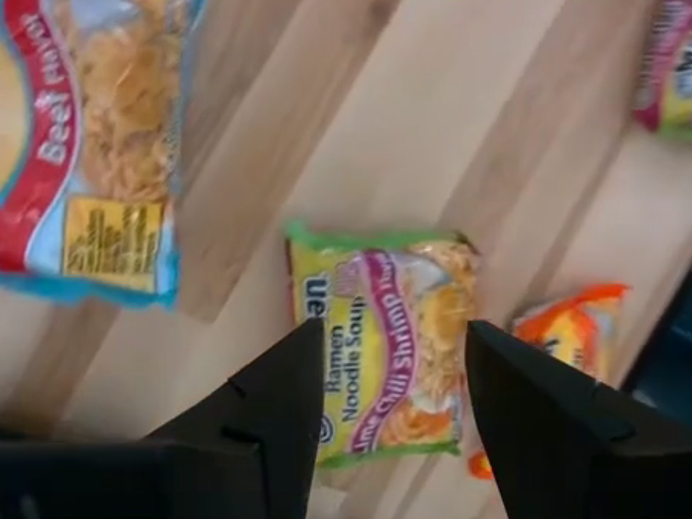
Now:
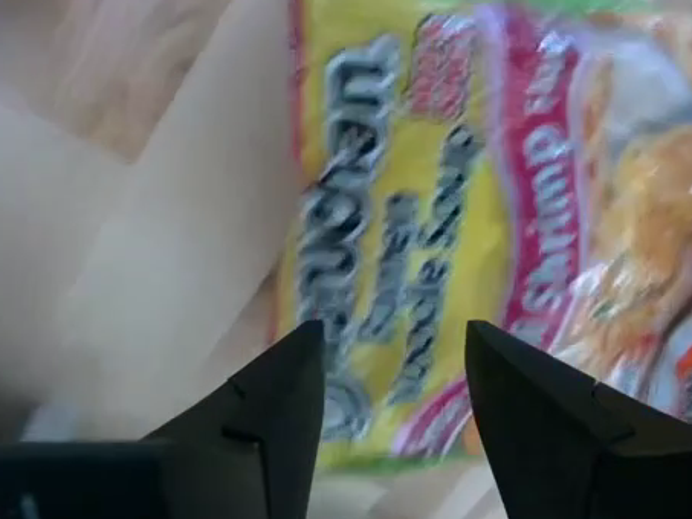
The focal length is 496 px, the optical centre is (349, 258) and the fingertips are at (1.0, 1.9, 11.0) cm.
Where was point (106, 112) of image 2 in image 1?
[202, 304]
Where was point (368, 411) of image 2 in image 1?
[333, 428]
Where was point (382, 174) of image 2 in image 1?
[328, 319]
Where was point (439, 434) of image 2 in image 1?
[369, 437]
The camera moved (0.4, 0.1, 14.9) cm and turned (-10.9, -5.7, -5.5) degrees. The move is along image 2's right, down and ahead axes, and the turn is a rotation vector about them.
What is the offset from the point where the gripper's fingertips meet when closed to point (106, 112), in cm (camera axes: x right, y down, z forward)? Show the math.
Same point in image 1: (202, 304)
Lens distortion: small
Corrected for the turn = (202, 304) rotated by (10.9, 5.7, 5.5) degrees = (255, 198)
Parallax in x = 255 - 106 = 149 px
Pixels from centre = 255 - 349 = -94 px
Depth = (focal length × move right - pixels from centre × move ahead) / parallax = (496 × 0.4 - (-94) × 14.9) / 149 = (198.4 - (-1400.6)) / 149 = 1599 / 149 = 10.7 cm
Right of the camera = (x - centre x) × depth / focal length = (106 - 349) × 10.7 / 496 = -5.2 cm
Down from the camera = (y - centre y) × depth / focal length = (112 - 258) × 10.7 / 496 = -3.1 cm
From the fingertips = (right, down, depth) - fingertips = (-5.2, -3.1, 10.7) - (1.0, 1.9, 11.0) = (-6.2, -5.0, -0.3) cm
If I closed now, would that point be between the fingertips? no
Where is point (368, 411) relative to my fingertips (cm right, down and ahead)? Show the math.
Same point in image 1: (333, 428)
Lens distortion: small
Corrected for the turn = (333, 428) rotated by (10.9, 5.7, 5.5) degrees = (371, 328)
Parallax in y = 328 - 411 = -83 px
Pixels from centre = 328 - 258 = 70 px
Depth = (focal length × move down - pixels from centre × move ahead) / parallax = (496 × 0.1 - 70 × 14.9) / (-83) = (49.6 - 1043) / (-83) = -993.4 / (-83) = 12.0 cm
Right of the camera = (x - centre x) × depth / focal length = (368 - 349) × 12.0 / 496 = 0.5 cm
Down from the camera = (y - centre y) × depth / focal length = (411 - 258) × 12.0 / 496 = 3.7 cm
From the fingertips = (right, down, depth) - fingertips = (0.5, 3.7, 12.0) - (1.0, 1.9, 11.0) = (-0.5, 1.8, 1.0) cm
If I closed now, would that point be between the fingertips? no
